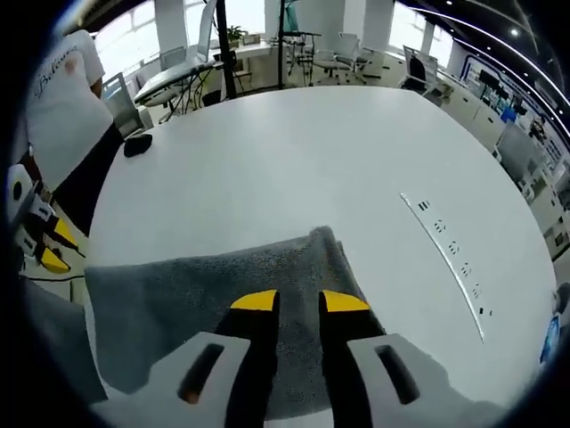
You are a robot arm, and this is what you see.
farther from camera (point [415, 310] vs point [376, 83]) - Point [376, 83].
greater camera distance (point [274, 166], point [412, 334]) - Point [274, 166].
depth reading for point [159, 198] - 24.8 cm.
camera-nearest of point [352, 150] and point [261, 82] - Point [352, 150].
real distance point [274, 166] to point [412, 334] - 29.6 cm.
